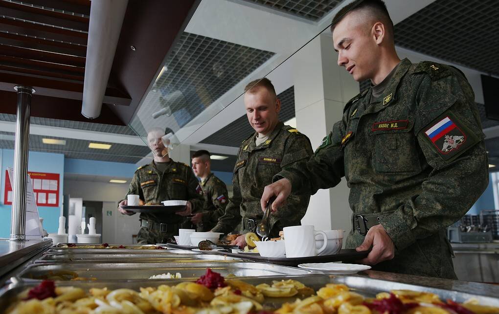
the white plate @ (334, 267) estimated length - 14.2 cm
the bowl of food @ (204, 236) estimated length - 11.4 cm
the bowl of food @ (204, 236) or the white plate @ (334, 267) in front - The white plate
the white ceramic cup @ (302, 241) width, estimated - 10.0 cm
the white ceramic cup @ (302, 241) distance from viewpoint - 131.5 cm
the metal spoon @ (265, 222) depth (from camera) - 169.8 cm
